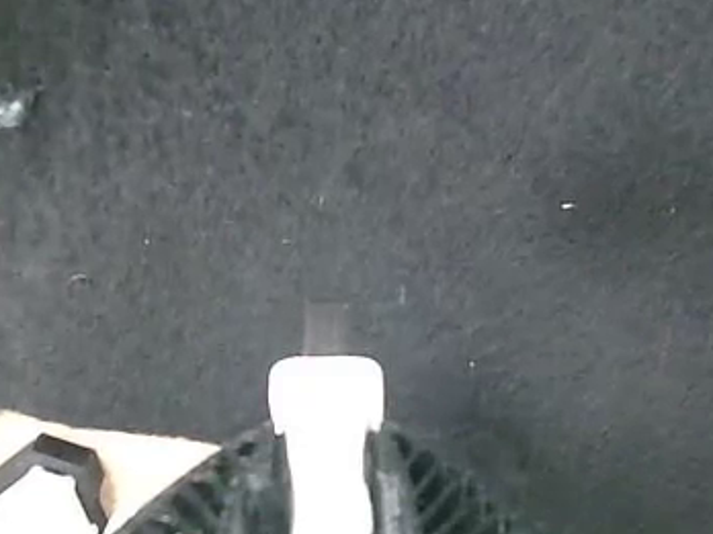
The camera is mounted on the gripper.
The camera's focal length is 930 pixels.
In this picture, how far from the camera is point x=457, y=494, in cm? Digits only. 11.3
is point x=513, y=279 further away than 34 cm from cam no
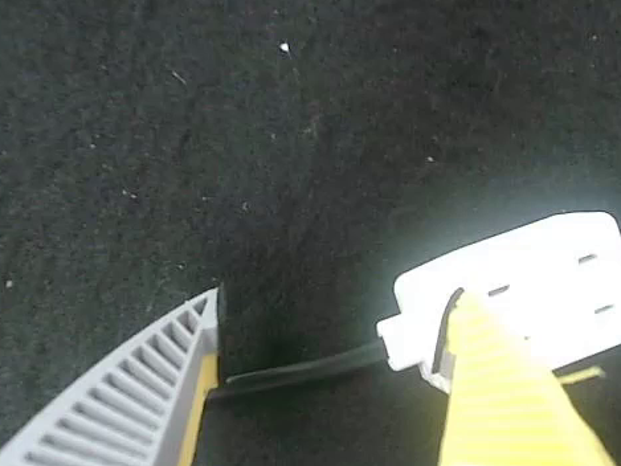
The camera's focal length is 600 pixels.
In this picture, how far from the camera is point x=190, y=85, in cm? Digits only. 15.2
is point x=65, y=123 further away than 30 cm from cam no
